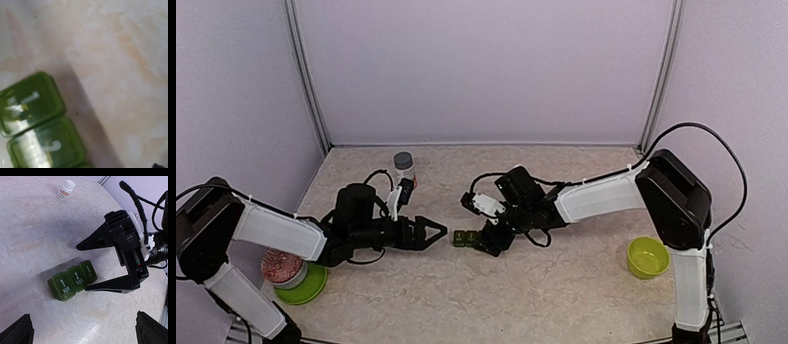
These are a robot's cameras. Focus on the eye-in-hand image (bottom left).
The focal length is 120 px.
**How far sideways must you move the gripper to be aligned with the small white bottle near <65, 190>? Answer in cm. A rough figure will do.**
The arm's lateral step to align the jaws with the small white bottle near <65, 190> is 5 cm to the left.

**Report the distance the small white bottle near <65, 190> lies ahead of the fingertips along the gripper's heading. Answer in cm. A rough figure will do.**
Measured along the approach axis, the fingertips are short of the small white bottle near <65, 190> by 29 cm.

